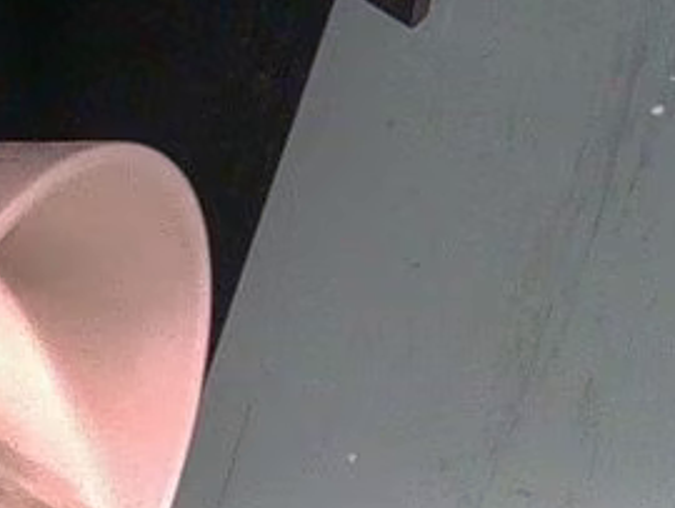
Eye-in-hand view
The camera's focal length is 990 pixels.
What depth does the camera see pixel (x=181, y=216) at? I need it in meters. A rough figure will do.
0.19

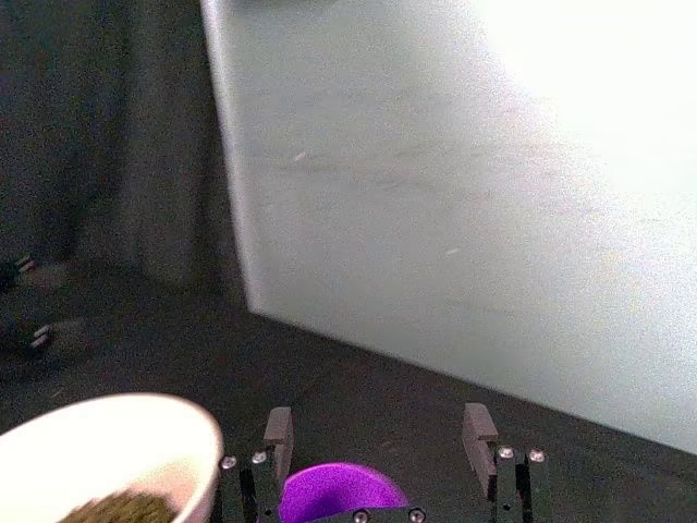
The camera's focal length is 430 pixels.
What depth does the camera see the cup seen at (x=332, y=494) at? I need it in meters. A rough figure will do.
0.21

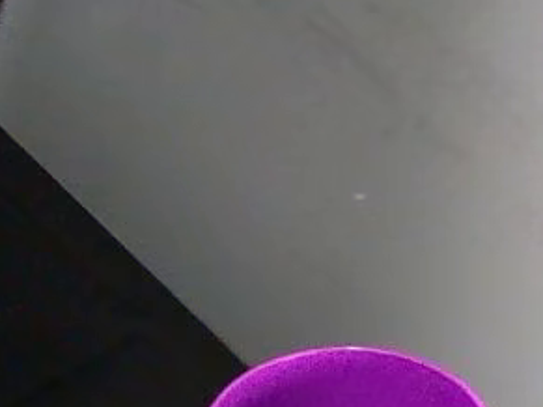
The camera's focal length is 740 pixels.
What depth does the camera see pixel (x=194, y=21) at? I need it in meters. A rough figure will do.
0.79

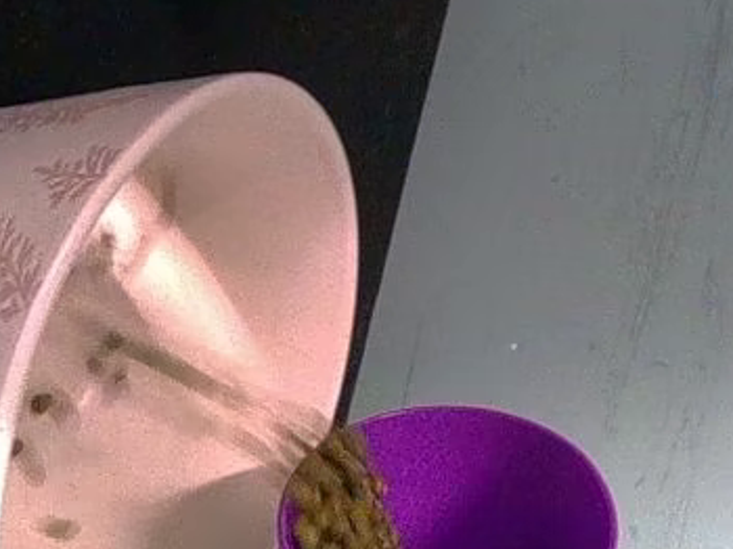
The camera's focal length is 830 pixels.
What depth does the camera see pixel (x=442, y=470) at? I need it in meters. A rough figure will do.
0.16

